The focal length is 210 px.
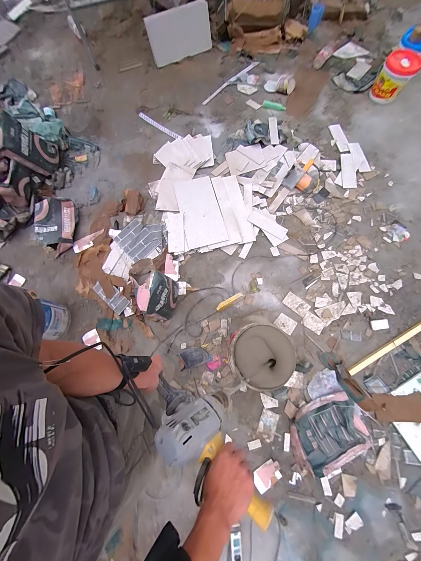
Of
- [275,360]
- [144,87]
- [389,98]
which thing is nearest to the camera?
[275,360]

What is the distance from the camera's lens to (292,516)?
1.139 metres

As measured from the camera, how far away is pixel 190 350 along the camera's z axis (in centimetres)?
134.0

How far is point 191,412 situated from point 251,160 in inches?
70.95

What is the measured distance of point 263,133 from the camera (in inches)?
66.65

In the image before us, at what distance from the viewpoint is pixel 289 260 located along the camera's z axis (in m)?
1.510

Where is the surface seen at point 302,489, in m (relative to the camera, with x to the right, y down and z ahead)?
(0.508, 1.154, 1.156)

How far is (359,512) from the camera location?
3.713 ft

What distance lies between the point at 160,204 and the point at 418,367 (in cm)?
206.5

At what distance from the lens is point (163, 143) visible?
1.839m

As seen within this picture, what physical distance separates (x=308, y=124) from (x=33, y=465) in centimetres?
241.7

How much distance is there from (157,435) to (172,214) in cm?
145.4

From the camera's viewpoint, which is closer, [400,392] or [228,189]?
[400,392]

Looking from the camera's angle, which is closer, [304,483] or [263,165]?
[304,483]

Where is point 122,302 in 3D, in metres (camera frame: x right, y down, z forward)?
(-0.612, 0.152, 1.457)

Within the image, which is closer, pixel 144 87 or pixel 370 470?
pixel 370 470

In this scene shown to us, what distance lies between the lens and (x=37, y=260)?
1.659 metres

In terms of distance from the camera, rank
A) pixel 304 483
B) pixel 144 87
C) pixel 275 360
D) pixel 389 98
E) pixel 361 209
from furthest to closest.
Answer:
pixel 144 87
pixel 389 98
pixel 361 209
pixel 304 483
pixel 275 360

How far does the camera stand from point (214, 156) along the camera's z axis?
1.749m

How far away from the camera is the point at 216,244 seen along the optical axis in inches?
60.54

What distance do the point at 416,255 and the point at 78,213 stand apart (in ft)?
8.443

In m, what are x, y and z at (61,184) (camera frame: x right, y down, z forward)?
(-1.282, -0.826, 1.802)

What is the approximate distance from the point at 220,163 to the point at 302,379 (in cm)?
173.3
